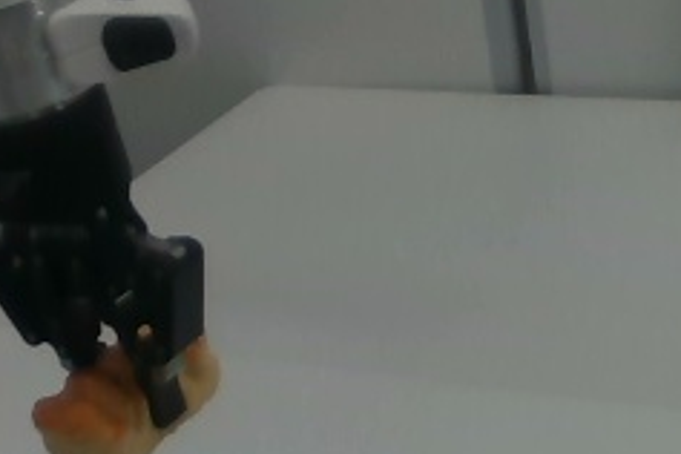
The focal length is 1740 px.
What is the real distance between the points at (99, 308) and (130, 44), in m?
0.134
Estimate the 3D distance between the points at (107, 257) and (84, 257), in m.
0.012
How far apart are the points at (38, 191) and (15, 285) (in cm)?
9.9
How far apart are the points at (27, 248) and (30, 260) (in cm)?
1.2
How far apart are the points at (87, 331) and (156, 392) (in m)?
0.055
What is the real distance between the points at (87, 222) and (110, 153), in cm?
3.5
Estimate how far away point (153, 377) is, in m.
0.890
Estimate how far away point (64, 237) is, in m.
0.857
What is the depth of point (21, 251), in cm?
87.9
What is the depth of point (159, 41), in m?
0.807
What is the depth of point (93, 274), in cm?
85.4
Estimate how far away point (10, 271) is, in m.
0.902
